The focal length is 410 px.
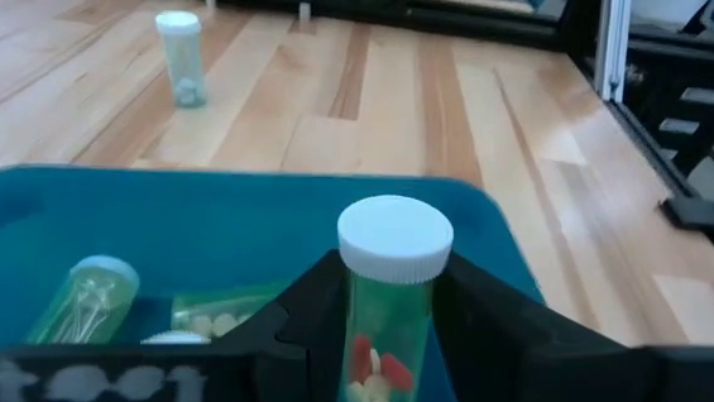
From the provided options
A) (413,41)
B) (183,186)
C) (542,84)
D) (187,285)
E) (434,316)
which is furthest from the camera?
(413,41)

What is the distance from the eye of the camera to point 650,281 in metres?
0.23

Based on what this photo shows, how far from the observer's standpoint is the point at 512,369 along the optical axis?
0.06 meters

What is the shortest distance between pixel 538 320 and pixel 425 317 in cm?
3.4

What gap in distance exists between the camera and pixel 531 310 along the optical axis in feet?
0.23

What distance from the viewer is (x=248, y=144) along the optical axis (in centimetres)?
28.2

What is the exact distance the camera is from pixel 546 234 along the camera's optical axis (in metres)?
0.25

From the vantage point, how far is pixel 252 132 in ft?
0.97

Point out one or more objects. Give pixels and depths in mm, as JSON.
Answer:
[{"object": "teal basket", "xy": [202, 188], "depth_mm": 152}, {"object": "upright pill bottle", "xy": [391, 296], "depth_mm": 88}]

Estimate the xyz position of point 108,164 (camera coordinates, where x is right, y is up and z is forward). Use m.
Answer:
(-0.154, 0.022, 0.250)

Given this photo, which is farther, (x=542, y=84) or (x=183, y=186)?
(x=542, y=84)

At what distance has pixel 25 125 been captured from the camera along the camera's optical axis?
0.27 meters

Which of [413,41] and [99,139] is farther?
[413,41]

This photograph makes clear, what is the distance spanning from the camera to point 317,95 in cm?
34.7

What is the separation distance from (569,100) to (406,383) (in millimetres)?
382

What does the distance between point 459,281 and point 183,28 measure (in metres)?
0.27

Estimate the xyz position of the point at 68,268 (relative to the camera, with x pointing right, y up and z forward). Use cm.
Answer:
(-11.3, -2.6, 15.9)

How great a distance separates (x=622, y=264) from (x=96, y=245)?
0.882ft
